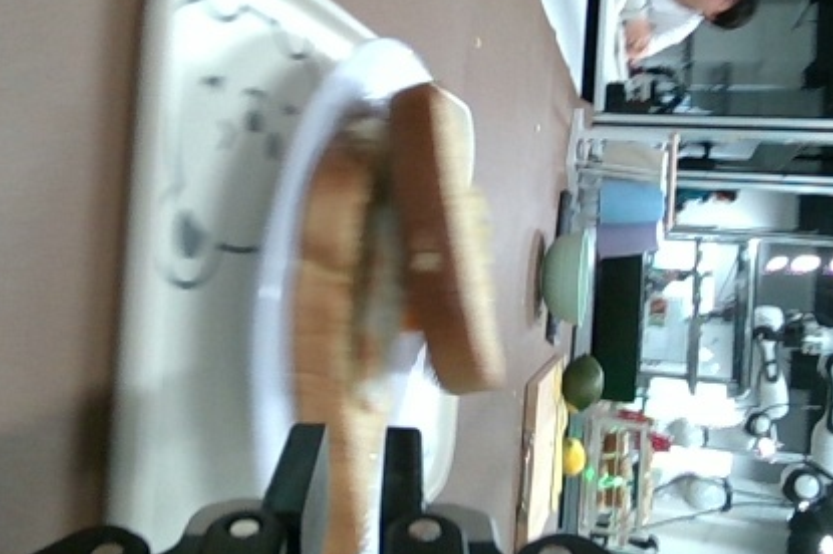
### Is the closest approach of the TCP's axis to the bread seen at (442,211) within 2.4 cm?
nope

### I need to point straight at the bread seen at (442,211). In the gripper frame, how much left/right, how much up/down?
2.2 cm to the right; 5.3 cm up

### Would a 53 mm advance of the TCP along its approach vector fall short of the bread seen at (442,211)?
yep

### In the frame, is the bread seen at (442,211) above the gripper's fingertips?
yep

